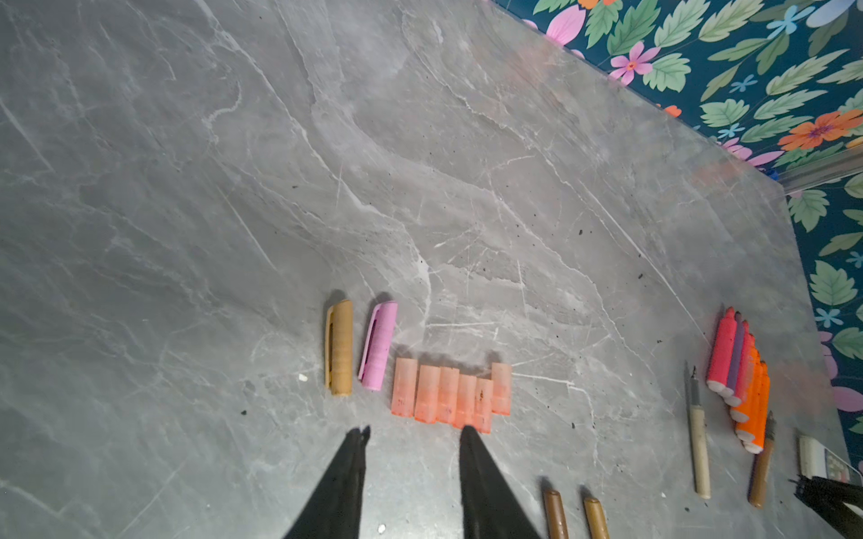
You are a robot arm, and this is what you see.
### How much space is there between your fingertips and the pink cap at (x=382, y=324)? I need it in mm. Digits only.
120

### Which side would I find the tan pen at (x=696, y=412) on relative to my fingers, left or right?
right

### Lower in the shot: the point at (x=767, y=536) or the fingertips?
the point at (x=767, y=536)

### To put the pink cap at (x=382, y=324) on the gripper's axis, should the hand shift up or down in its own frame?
down

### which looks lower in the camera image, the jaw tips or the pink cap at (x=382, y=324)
the jaw tips

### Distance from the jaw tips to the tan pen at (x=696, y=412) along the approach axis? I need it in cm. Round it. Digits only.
17

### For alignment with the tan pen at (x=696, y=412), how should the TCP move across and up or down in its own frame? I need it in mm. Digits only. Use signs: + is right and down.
312, 194

